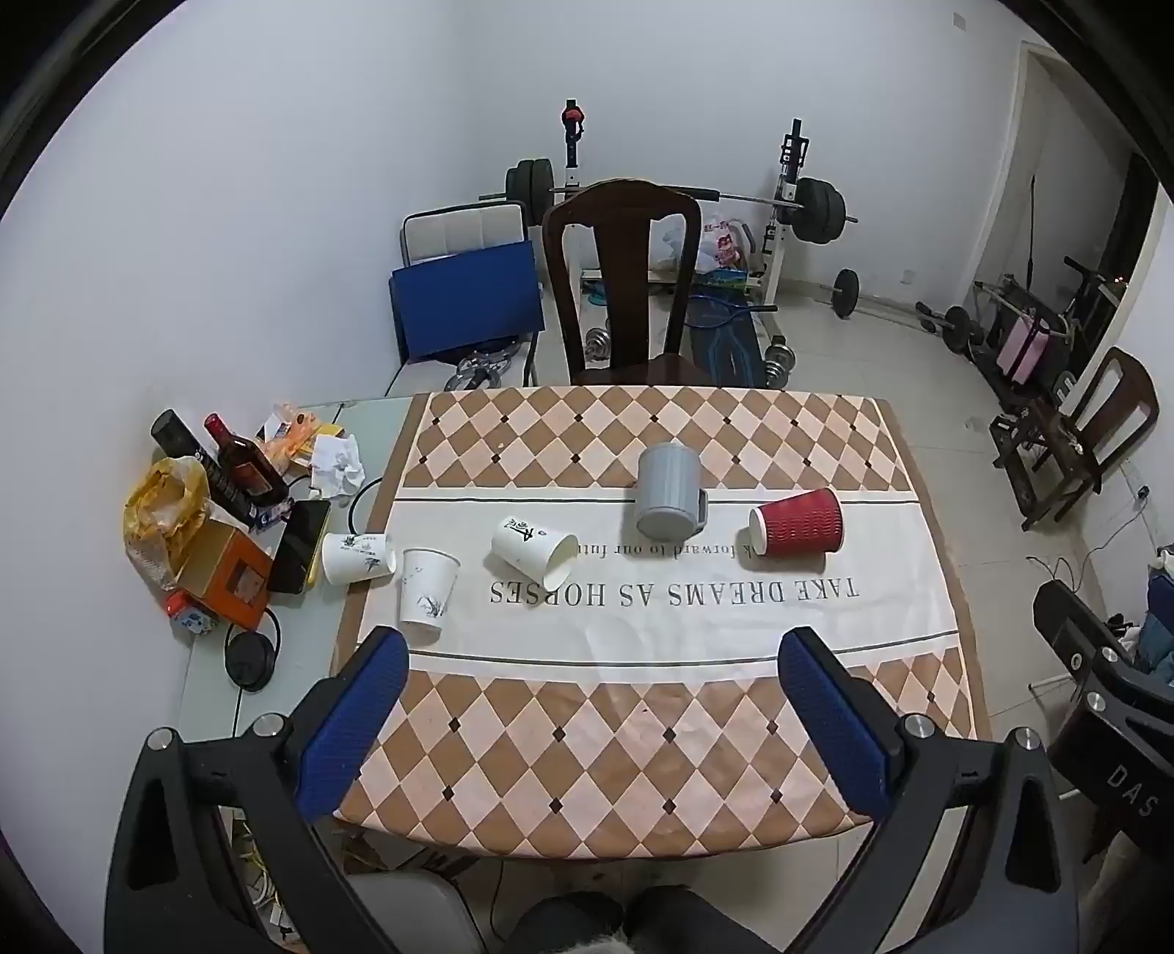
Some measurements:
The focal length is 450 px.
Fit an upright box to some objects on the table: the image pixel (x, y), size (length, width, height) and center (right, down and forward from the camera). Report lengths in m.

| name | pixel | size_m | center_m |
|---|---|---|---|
| white paper cup | [428, 576] | [0.084, 0.057, 0.068] | [-0.185, 0.138, 0.500] |
| white paper cup | [547, 556] | [0.087, 0.068, 0.069] | [-0.065, 0.086, 0.533] |
| red paper cup | [811, 522] | [0.109, 0.067, 0.081] | [0.260, 0.068, 0.523] |
| white paper cup | [347, 559] | [0.093, 0.058, 0.069] | [-0.290, 0.109, 0.527] |
| gray mug | [671, 505] | [0.103, 0.089, 0.077] | [0.109, 0.025, 0.566] |

